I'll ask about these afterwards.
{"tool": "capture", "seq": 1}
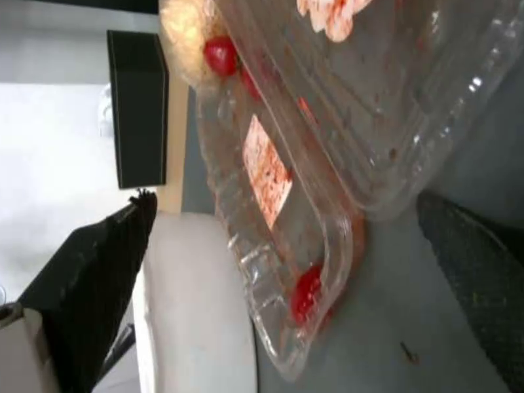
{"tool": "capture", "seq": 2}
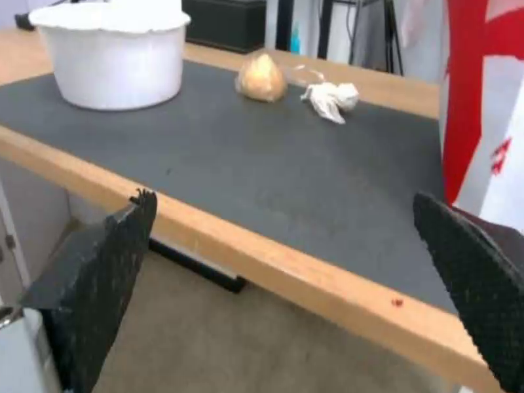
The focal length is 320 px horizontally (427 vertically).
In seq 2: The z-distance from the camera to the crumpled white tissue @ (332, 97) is 51 centimeters.
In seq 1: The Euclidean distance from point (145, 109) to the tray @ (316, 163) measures 48 centimeters.
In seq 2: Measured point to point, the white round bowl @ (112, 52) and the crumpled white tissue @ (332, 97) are 33 centimeters apart.
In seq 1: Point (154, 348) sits 22 centimeters from the camera.
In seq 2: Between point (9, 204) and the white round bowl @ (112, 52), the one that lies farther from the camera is point (9, 204).
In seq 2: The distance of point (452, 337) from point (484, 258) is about 17 centimeters.
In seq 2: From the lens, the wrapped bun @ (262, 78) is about 54 centimeters away.
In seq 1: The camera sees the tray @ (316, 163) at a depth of 16 centimeters.
